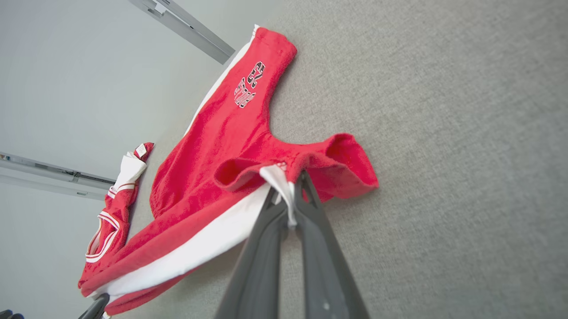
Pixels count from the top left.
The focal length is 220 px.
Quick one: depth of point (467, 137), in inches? Looks like 5 inches.
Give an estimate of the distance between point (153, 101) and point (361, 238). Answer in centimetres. It comes to 96 centimetres.
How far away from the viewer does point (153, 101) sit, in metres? Somewhere near 0.87 metres.
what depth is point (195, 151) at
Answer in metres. Point (195, 151) sits about 0.32 metres away.
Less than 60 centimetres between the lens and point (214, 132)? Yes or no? yes
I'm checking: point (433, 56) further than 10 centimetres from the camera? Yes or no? yes
